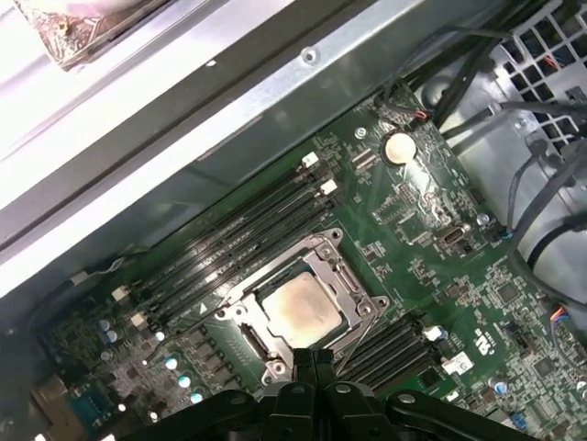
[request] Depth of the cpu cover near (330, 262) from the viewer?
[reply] I'd say 9.5 inches.
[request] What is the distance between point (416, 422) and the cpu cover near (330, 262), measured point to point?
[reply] 5.6 inches
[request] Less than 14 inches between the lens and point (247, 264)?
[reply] yes
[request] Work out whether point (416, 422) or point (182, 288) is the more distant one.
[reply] That would be point (182, 288).
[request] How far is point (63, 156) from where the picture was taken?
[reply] Looks like 10.6 inches.
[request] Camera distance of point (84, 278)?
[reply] Roughly 8.1 inches from the viewpoint.
